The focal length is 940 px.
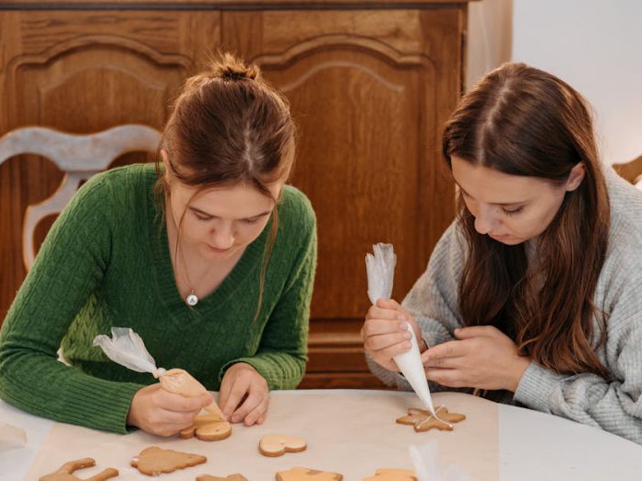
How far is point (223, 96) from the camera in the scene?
1611 millimetres

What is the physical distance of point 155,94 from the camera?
258 centimetres

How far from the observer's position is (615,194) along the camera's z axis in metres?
1.67

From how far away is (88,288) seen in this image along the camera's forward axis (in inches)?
67.4

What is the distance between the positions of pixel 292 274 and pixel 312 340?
774 mm

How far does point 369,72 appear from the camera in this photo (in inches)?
102

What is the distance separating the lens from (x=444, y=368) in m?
1.66

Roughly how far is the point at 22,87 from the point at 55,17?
211 mm

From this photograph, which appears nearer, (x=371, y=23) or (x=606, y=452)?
(x=606, y=452)

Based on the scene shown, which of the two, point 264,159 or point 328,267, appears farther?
point 328,267

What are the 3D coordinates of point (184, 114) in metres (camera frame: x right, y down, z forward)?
(-0.23, -0.22, 1.62)

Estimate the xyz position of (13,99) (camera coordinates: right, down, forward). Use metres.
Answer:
(-0.83, -0.38, 2.56)

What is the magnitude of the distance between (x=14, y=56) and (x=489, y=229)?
153cm

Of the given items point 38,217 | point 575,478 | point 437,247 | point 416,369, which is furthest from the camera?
point 38,217

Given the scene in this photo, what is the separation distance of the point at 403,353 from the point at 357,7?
1.32m

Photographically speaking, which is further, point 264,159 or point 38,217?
point 38,217

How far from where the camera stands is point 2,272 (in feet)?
8.58

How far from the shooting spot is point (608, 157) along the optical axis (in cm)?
288

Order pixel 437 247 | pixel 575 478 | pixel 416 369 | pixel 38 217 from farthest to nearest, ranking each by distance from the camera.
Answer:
1. pixel 38 217
2. pixel 437 247
3. pixel 416 369
4. pixel 575 478

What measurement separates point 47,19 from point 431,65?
1.04 meters

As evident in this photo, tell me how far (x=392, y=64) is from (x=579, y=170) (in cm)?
108

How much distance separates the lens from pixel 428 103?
8.54ft

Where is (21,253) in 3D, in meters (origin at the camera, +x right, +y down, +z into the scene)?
(-0.82, 0.04, 2.62)
